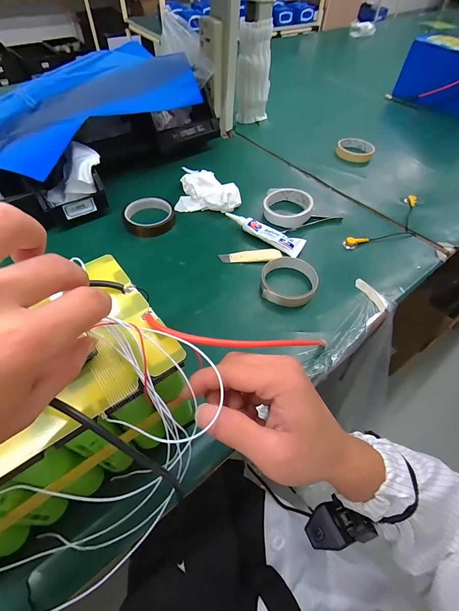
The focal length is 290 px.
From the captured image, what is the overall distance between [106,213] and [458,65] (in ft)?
2.93

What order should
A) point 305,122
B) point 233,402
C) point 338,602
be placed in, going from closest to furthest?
point 233,402 → point 338,602 → point 305,122

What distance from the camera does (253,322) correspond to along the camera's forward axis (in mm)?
415

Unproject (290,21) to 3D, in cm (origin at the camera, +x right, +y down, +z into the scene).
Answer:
(34.8, -162.9, 168.1)

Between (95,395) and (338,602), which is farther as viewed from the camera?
(338,602)

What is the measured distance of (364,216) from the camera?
1.795ft

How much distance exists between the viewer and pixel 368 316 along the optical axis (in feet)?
1.36

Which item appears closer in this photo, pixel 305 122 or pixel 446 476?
pixel 446 476

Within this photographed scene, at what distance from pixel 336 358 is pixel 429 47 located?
92.8 centimetres

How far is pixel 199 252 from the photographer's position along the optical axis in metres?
0.50

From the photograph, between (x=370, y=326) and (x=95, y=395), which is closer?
(x=95, y=395)

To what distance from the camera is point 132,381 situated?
0.680 feet

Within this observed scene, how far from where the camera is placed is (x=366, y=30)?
124.8cm

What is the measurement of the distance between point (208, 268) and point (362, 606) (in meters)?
0.46

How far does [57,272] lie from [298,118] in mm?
1472

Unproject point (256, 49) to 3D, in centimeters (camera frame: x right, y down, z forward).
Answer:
(5.9, -56.0, 64.1)

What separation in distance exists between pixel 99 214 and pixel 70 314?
1.508 ft

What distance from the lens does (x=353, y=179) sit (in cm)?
62.6

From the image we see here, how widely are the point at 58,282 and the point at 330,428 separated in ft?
0.61

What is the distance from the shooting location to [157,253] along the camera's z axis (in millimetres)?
493

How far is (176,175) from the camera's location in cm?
62.2

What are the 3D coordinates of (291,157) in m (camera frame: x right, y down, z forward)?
(0.297, -0.713, 1.413)

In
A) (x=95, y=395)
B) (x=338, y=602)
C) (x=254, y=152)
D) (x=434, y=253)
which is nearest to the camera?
(x=95, y=395)
